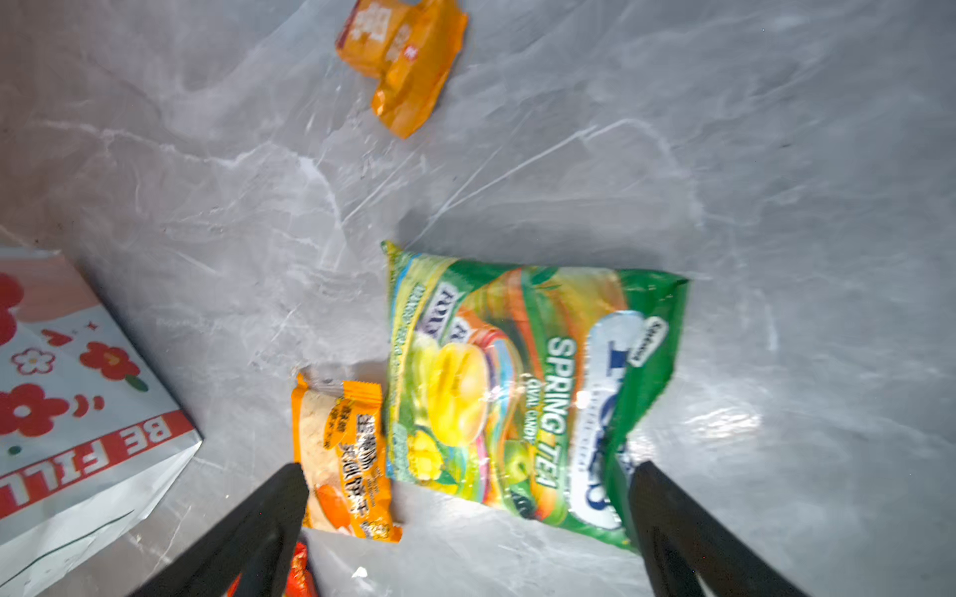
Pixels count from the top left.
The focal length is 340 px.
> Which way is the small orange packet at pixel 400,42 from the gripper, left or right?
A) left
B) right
A)
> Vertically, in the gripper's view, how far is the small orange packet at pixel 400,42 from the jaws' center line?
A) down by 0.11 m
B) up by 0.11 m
B)
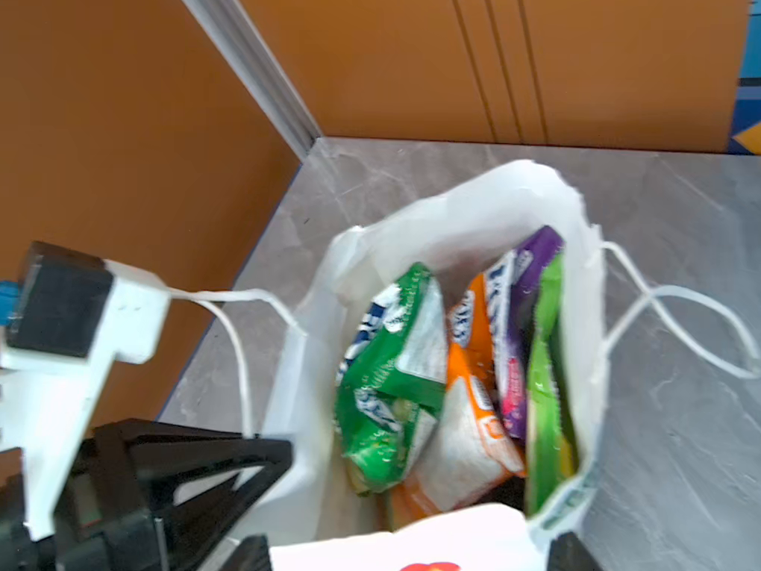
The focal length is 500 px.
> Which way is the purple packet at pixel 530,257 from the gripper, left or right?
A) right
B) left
A)
